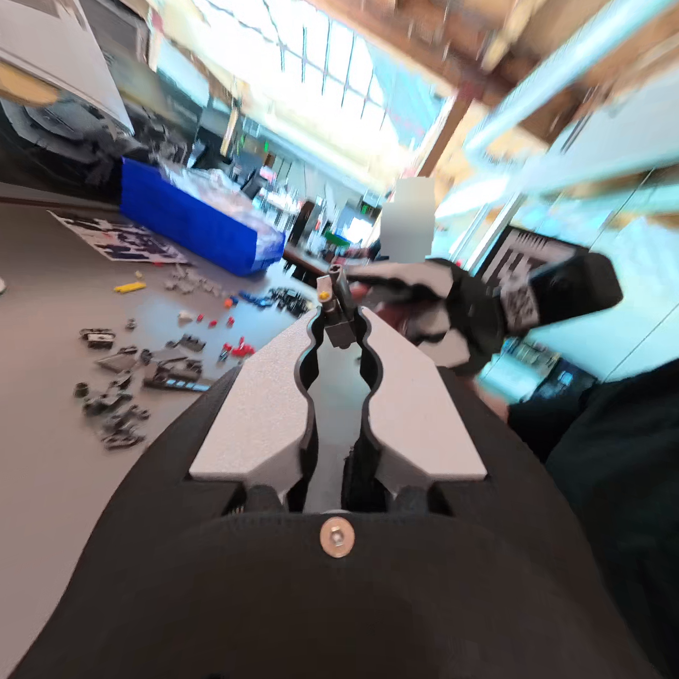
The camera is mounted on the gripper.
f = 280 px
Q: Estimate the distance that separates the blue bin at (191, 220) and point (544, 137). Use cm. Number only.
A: 469.9
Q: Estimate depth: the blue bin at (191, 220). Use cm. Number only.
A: 55.0
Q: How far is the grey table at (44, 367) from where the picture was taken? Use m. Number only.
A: 0.206
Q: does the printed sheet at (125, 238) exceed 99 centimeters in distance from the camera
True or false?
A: False
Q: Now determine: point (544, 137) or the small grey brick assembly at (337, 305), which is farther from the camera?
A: point (544, 137)
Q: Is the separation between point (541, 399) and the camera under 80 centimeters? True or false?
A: True
